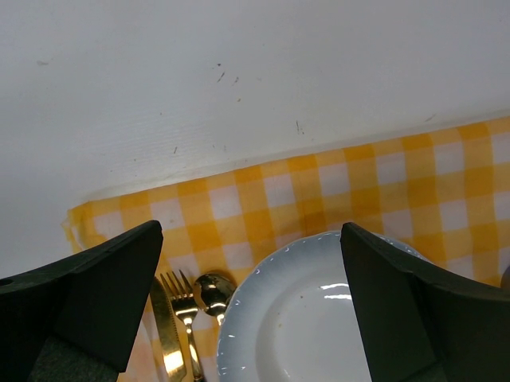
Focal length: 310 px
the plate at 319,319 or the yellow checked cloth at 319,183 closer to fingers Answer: The yellow checked cloth
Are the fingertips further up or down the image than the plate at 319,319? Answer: Up
